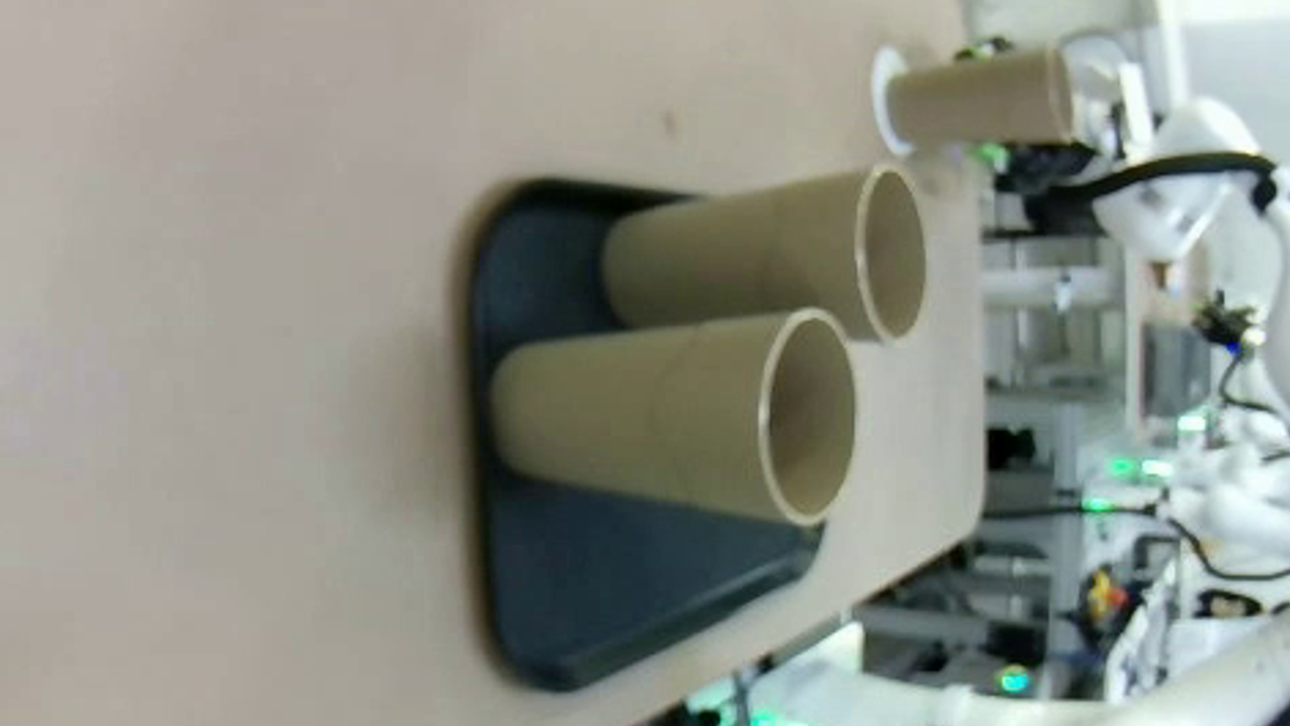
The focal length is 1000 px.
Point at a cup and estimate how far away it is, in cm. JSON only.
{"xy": [710, 415], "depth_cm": 37.9}
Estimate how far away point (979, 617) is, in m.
2.714
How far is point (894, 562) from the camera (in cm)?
86.6
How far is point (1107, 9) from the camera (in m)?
3.304
